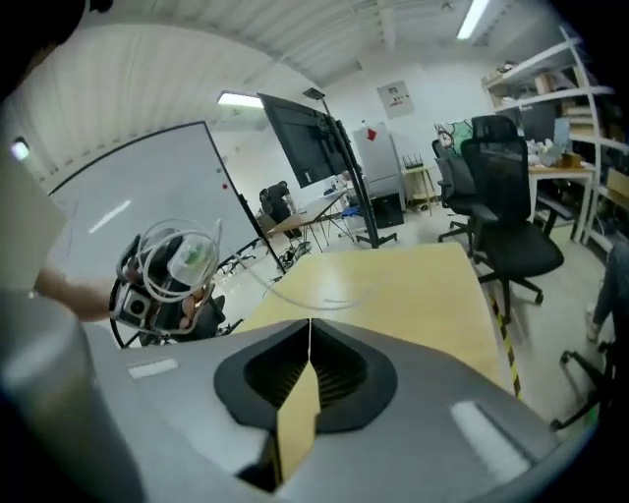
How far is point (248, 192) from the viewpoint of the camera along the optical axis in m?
4.166

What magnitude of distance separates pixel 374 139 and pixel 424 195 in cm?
115.7

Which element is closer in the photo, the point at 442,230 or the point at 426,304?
the point at 426,304

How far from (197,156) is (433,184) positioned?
3.049m

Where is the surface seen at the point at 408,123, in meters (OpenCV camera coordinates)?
(1.524, -1.954, 1.679)

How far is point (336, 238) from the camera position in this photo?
2.494m

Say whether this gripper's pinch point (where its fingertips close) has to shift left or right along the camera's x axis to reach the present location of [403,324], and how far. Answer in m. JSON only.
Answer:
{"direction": "right", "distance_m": 0.182}

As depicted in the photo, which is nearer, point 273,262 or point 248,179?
point 273,262

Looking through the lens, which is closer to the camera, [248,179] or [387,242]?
[387,242]

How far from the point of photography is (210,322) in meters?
0.985

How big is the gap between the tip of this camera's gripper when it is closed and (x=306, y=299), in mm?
331

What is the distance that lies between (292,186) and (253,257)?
2006 millimetres

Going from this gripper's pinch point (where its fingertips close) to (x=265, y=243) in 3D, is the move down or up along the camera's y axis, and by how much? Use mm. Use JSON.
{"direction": "up", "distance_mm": 83}

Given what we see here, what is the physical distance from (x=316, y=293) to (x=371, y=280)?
15.9 centimetres

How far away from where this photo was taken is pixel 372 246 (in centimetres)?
151.1

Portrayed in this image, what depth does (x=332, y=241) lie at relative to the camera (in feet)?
8.067

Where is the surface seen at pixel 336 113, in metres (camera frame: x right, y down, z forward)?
(0.470, -2.503, 2.200)

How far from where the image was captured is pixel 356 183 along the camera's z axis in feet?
4.066

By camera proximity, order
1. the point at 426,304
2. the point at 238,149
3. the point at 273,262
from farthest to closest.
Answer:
1. the point at 238,149
2. the point at 273,262
3. the point at 426,304

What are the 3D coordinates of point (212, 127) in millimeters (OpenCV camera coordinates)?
(-1908, -2327, 2082)

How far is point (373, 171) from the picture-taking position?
210.0 cm

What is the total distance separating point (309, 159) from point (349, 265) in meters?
0.799

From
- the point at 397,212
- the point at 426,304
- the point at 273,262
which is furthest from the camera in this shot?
the point at 273,262

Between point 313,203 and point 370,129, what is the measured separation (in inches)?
57.04

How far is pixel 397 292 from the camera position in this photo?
308 millimetres

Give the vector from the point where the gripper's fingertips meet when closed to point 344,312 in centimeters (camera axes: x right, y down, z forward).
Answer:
(8.4, 10.0, 21.9)

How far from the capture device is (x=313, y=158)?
0.951 m
